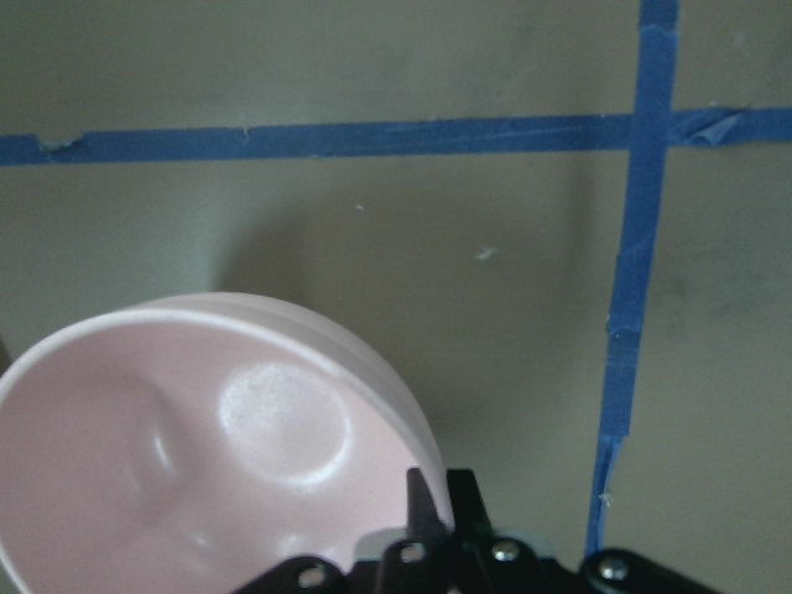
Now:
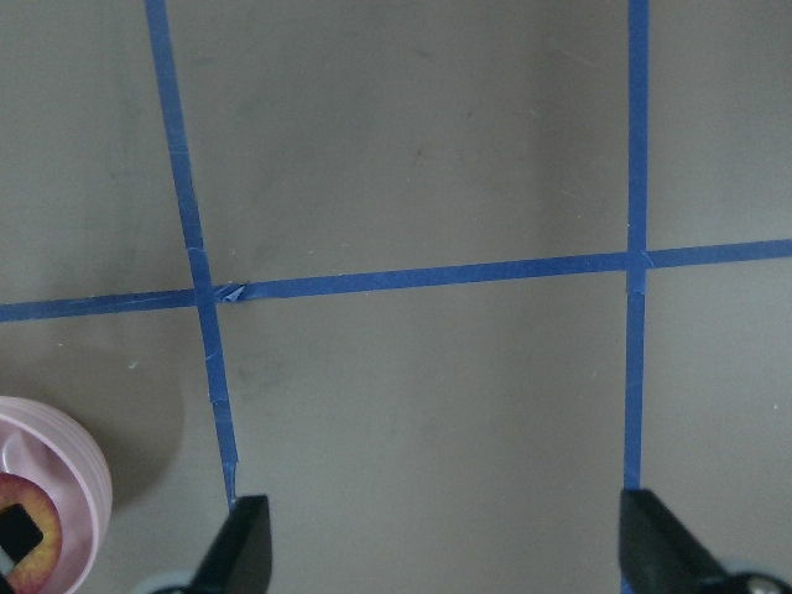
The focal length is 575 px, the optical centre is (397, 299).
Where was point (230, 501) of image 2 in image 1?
[594, 495]
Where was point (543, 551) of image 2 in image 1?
out of view
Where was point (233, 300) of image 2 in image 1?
[713, 140]
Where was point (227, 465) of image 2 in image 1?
[604, 439]
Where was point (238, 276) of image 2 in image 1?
[731, 94]
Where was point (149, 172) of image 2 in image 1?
out of view
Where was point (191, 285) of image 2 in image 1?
[628, 106]
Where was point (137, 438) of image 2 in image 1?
[461, 379]
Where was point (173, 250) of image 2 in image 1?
[614, 29]
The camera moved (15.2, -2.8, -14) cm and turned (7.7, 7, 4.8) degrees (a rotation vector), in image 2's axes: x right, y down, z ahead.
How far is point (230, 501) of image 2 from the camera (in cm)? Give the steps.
Match in image 1: (594, 495)
Lens distortion: small
Corrected for the turn = (594, 495) rotated by (-7.7, -7, -4.8) degrees = (546, 562)
Parallax in x = 546 − 230 = 316 px
Pixels from centre = 546 − 397 = 149 px
Depth = (focal length × move right − pixels from centre × move ahead) / parallax = (575 × 15.2 − 149 × (-14)) / 316 = (8740 − (-2086)) / 316 = 10826 / 316 = 34.3 cm
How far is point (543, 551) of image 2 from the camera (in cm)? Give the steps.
Match in image 1: out of view, so can't triangulate
Depth by eye ≈ 35.1 cm
